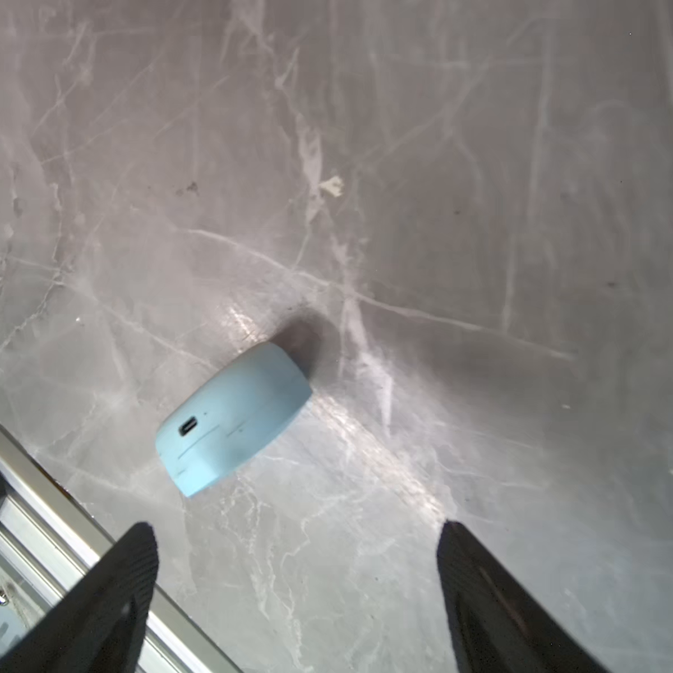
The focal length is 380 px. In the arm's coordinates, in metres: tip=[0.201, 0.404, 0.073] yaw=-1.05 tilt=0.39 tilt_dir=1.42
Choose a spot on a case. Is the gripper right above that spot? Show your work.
Case: at (234, 416)
Where the gripper would land: (337, 431)
Error right in the image ≈ -0.023 m
Error up in the image ≈ 0.020 m
Image right, in the arm's axes = (cos(yaw), sin(yaw)) = (cos(-1.05), sin(-1.05)) = (0.498, -0.867)
Image up, in the arm's axes = (-sin(yaw), cos(yaw)) = (0.867, 0.498)
Move = error right × image right + error up × image up = -0.023 × (0.498, -0.867) + 0.020 × (0.867, 0.498) = (0.006, 0.030) m
Target = tip + move = (0.201, 0.404) + (0.006, 0.030) = (0.207, 0.434) m
Distance to move = √(0.006² + 0.030²) = 0.031 m
Lined up (within 0.02 m)? 0.031 ≥ 0.02, so no
